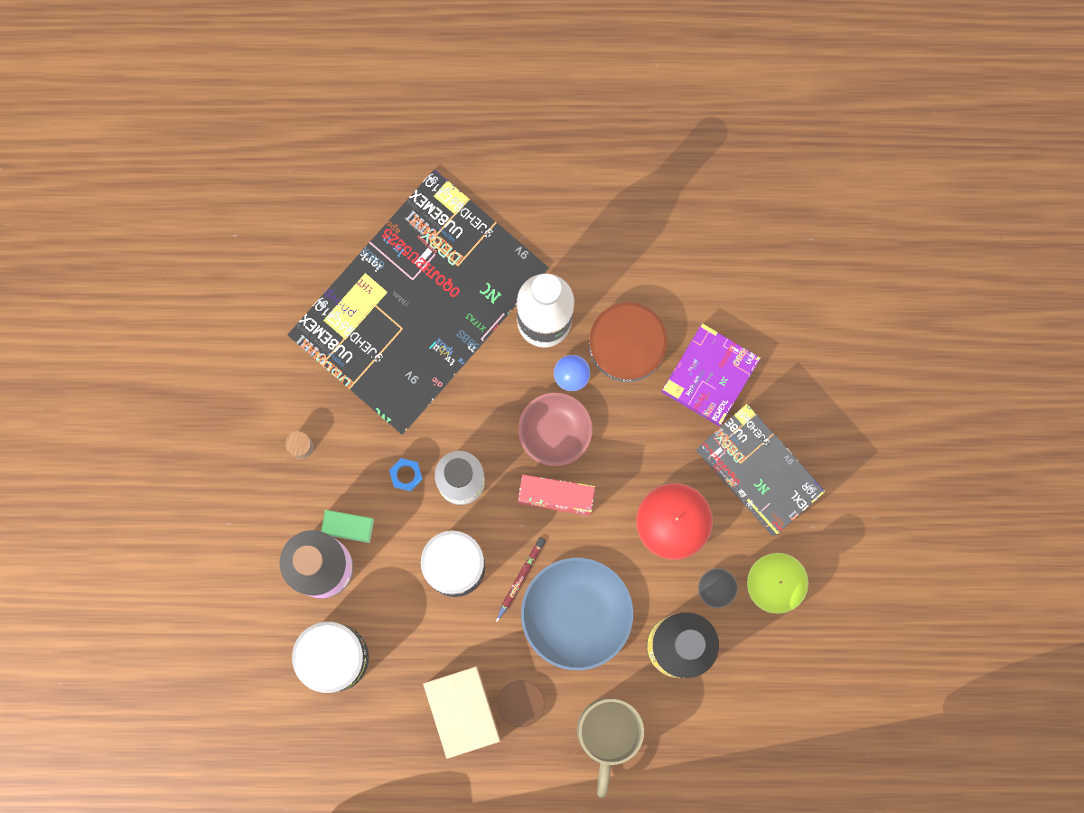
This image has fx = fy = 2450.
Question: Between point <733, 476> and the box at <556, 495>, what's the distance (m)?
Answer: 0.19 m

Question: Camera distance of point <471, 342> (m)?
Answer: 2.69 m

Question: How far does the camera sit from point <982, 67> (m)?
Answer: 2.73 m

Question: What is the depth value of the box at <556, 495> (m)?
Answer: 2.60 m

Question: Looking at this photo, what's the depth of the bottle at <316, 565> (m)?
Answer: 2.48 m

